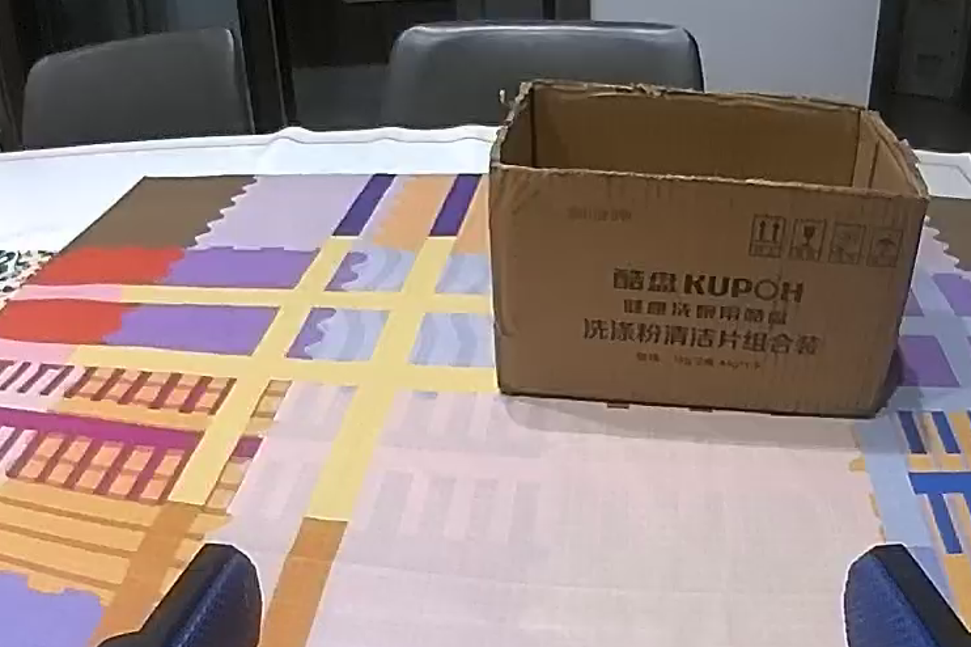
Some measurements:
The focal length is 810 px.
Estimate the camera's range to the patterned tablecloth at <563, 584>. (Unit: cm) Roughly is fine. ~37 cm
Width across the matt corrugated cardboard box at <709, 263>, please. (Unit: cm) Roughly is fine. ~23 cm
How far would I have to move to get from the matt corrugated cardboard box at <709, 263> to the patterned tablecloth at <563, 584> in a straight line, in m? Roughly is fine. ~0.18 m
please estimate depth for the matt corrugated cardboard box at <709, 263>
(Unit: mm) ~416 mm
